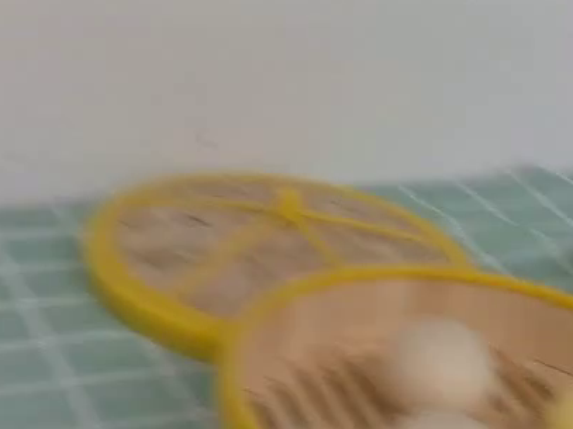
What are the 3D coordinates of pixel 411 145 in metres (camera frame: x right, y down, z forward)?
(0.085, -0.047, 0.860)

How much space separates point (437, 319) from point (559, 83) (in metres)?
0.366

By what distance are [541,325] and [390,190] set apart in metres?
0.261

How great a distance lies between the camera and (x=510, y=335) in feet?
2.011

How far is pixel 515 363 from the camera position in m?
0.612

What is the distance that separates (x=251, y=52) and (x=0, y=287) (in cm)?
21.7

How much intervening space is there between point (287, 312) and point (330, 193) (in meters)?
0.207

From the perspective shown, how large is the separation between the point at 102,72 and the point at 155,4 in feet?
0.164

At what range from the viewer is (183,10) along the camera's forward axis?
74.7 cm

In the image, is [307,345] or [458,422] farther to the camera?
[307,345]

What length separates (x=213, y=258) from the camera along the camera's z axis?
669 millimetres

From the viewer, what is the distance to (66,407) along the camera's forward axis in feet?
1.883

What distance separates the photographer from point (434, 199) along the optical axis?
853mm

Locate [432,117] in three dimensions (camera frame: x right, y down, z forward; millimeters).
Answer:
(99, -66, 858)

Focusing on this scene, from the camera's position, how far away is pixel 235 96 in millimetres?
786

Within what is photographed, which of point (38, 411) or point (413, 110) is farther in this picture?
point (413, 110)

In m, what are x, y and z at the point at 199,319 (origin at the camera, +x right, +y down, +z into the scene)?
(-0.042, 0.052, 0.624)

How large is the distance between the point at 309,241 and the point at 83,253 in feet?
0.419

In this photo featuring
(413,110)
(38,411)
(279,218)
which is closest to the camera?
(38,411)

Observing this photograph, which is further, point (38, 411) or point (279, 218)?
point (279, 218)

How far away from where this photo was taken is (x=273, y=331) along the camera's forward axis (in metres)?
0.565

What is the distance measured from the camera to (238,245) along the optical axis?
679mm

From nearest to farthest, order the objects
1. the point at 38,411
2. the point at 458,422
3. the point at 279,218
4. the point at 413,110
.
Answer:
the point at 458,422 < the point at 38,411 < the point at 279,218 < the point at 413,110
